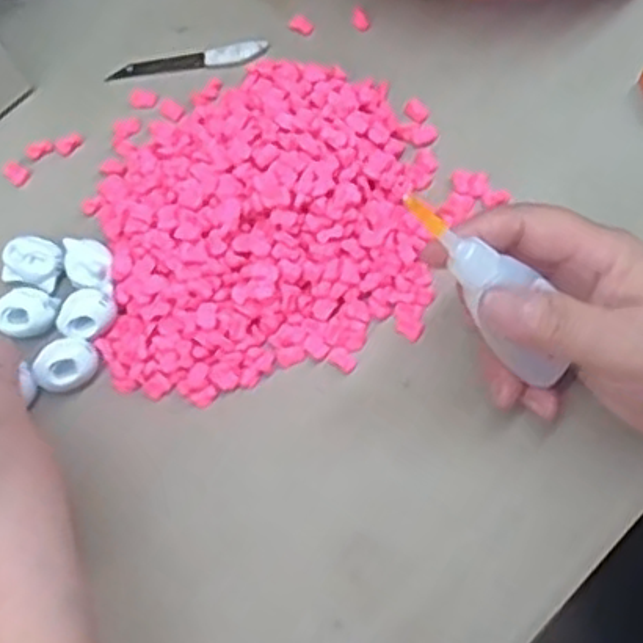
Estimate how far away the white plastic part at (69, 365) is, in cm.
37.1
